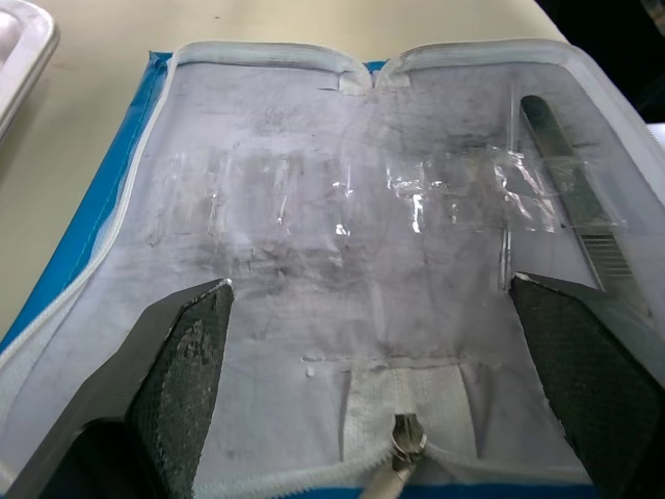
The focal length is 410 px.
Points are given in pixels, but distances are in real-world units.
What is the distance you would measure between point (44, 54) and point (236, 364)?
15.9 centimetres

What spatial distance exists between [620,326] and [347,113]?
11.2cm

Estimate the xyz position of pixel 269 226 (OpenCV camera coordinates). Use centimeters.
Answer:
(-1.8, -0.6, 11.8)

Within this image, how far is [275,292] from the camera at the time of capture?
0.346ft

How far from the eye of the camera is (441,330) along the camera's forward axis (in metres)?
0.099

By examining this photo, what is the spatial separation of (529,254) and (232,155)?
9.6 cm

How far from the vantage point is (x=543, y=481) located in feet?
0.258

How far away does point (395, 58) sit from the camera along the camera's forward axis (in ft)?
0.562

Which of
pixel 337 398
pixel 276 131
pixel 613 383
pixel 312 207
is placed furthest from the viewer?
pixel 276 131

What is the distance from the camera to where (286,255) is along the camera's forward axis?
112 mm

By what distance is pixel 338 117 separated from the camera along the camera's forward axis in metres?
0.149

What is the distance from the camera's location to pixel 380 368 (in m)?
0.093

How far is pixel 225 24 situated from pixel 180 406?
199 millimetres

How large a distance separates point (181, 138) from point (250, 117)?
2.6 cm

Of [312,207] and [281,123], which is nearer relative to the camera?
[312,207]

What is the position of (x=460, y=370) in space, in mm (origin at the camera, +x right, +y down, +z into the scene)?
(29, 28, 93)

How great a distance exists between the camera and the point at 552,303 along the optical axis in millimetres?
84

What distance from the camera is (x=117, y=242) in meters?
0.114

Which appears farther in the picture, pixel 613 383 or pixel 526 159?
pixel 526 159

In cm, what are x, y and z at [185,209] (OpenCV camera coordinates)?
(-4.4, -1.2, 12.2)

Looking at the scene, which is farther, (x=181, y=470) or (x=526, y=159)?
(x=526, y=159)

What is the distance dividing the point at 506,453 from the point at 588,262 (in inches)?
2.29

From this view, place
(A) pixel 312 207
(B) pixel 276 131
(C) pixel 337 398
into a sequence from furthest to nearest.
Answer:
(B) pixel 276 131 > (A) pixel 312 207 > (C) pixel 337 398
